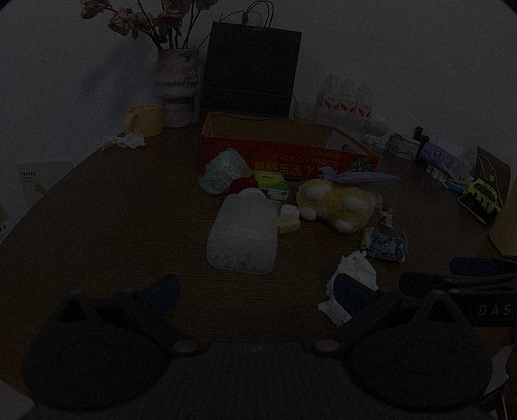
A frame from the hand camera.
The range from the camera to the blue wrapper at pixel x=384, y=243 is 28.2 centimeters.
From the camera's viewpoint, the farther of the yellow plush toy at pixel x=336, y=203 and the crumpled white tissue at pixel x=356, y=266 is the yellow plush toy.
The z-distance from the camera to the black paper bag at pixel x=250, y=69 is 58.3 centimeters.
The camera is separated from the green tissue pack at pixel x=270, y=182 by 36.8 centimeters.
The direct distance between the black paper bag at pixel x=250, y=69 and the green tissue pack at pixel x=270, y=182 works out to 41.7 centimeters.
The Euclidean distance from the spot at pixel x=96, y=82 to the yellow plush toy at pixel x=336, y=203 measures 88.5 centimeters.
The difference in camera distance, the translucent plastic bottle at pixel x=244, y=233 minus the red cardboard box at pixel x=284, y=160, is -17.7 centimeters.
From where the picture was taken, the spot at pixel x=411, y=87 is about 70.3 centimeters away.
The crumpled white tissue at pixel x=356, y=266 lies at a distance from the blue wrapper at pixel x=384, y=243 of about 9.9 centimeters.
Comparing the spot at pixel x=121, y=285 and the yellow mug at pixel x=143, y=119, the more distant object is the yellow mug at pixel x=143, y=119.
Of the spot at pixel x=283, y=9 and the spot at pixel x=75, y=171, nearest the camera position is the spot at pixel x=75, y=171.
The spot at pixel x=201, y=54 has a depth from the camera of 62.3 centimeters.
